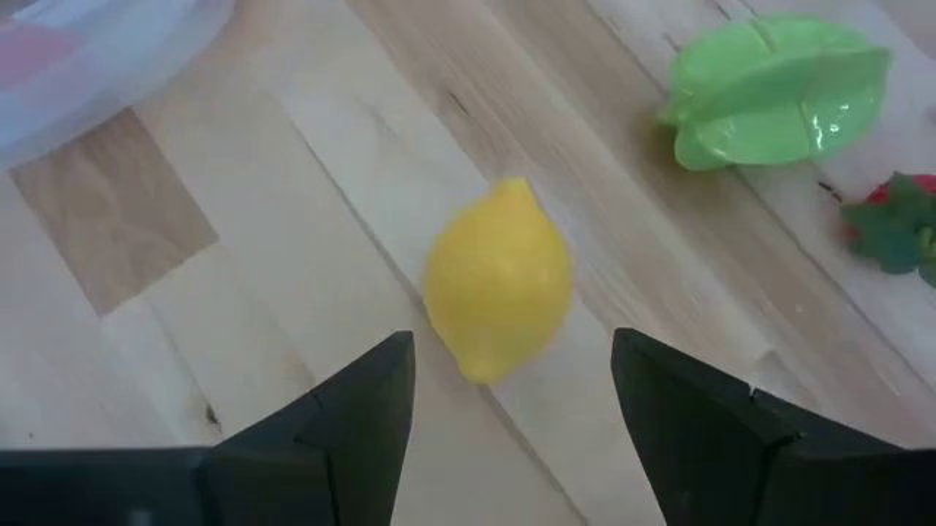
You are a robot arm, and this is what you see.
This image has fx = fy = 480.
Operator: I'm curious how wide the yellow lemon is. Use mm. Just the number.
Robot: 45
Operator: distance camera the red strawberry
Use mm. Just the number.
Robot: 152
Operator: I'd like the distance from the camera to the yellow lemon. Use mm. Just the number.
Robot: 127
